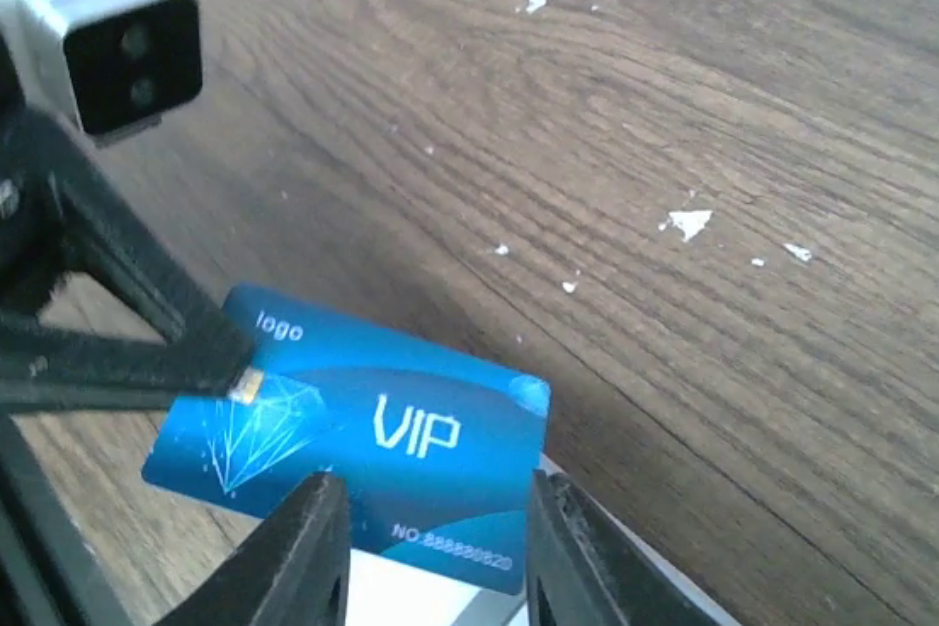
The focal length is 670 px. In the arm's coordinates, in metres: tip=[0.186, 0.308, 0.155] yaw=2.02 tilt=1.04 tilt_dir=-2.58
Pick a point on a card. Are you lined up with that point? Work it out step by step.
Card: pixel (427, 427)
Where the gripper would land if lowered vertically: (490, 584)
Gap right in the image ≈ -0.011 m
Gap up in the image ≈ 0.031 m
Image right, in the arm's axes = (cos(yaw), sin(yaw)) = (cos(2.02), sin(2.02)) = (-0.434, 0.901)
Image up, in the arm's axes = (-sin(yaw), cos(yaw)) = (-0.901, -0.434)
Move = gap right · image right + gap up · image up = -0.011 · (-0.434, 0.901) + 0.031 · (-0.901, -0.434) = (-0.023, -0.023) m
New position = tip + move = (0.186, 0.308) + (-0.023, -0.023) = (0.163, 0.285) m
Length of the move = √((-0.023)² + (-0.023)²) = 0.033 m
Lined up (within 0.02 m)? 0.033 ≥ 0.02, so no
